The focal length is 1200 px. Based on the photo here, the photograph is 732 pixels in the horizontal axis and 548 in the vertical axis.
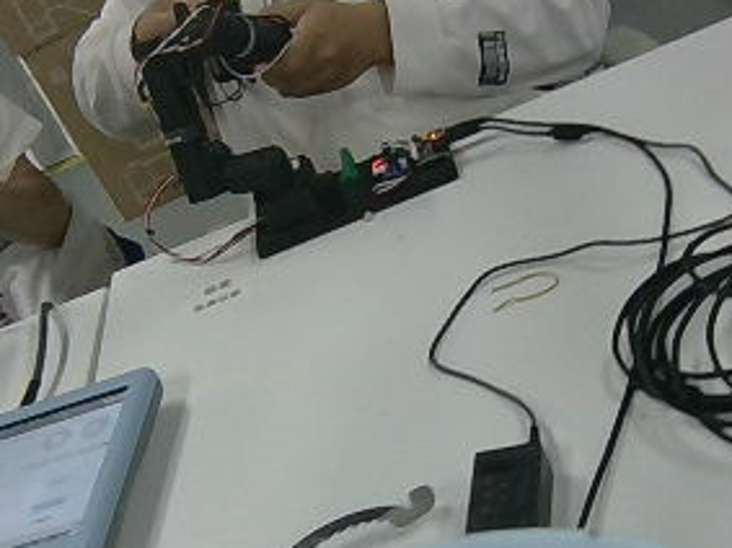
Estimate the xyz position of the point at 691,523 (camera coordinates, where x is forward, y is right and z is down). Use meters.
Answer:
(0.670, 0.186, 0.142)

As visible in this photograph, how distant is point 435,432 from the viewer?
82.0 centimetres

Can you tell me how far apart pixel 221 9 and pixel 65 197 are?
499 mm

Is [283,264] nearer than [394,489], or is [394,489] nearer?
[394,489]

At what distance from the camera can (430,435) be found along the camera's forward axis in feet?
2.690

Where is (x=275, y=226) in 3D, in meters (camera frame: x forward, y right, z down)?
(1.115, -0.082, -0.043)

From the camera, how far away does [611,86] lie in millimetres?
1098

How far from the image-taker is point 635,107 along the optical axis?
41.46 inches

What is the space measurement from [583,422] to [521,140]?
383 mm

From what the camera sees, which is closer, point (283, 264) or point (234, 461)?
point (234, 461)

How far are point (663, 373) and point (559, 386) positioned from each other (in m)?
0.074

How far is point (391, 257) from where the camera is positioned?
1.023 metres

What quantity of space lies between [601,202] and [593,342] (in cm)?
17.0

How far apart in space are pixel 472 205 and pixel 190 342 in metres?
0.269

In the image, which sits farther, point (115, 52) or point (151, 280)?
point (115, 52)

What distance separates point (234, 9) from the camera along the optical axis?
3.809 ft

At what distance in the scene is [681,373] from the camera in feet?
2.485

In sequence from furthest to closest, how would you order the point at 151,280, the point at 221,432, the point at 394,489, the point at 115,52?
the point at 115,52 > the point at 151,280 > the point at 221,432 > the point at 394,489

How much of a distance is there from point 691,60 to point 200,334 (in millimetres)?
499

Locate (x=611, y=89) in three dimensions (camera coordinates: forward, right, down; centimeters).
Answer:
(109.4, 22.3, -16.7)

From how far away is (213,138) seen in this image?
3.686 feet

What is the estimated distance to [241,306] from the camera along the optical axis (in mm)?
1055

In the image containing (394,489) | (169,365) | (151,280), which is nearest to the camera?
(394,489)
